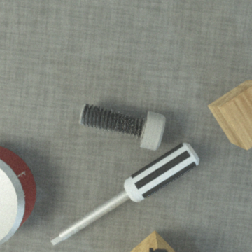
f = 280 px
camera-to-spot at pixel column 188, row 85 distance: 244 mm
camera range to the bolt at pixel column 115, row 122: 225 mm
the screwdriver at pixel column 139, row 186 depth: 230 mm
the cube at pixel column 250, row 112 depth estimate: 205 mm
